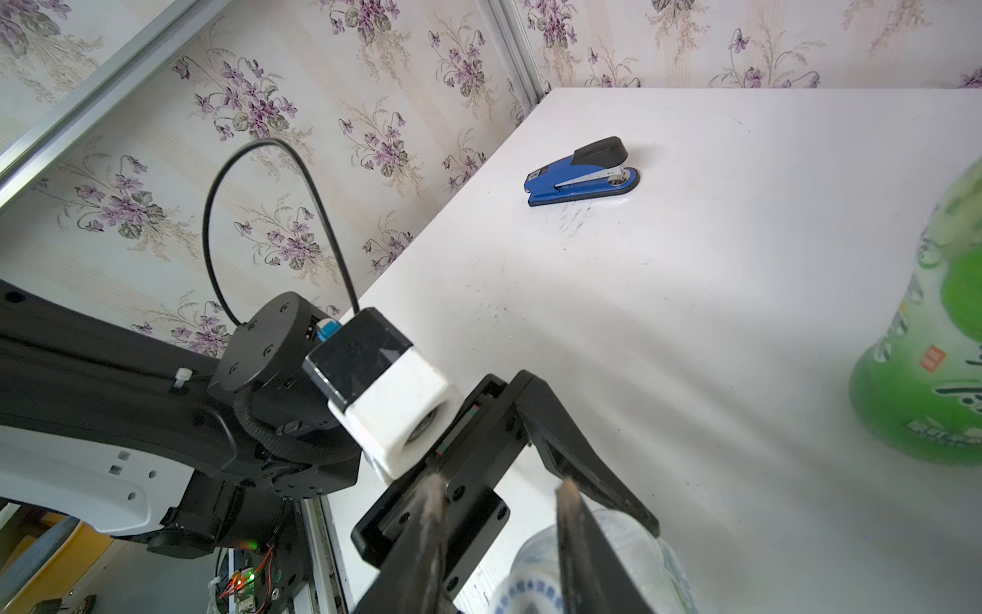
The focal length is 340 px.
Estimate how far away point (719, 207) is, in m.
0.36
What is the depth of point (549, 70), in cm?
68.5
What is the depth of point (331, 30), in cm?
53.7
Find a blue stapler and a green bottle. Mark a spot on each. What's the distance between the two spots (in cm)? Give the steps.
Blue stapler: at (591, 173), depth ≈ 44.3 cm
Green bottle: at (895, 406), depth ≈ 18.9 cm
Offset across the image ≈ 23.1 cm
Depth offset = 44.3 - 18.9 = 25.4 cm
Distance = √(offset across the image² + depth offset²) = √(23.1² + 25.4²) = 34.3 cm
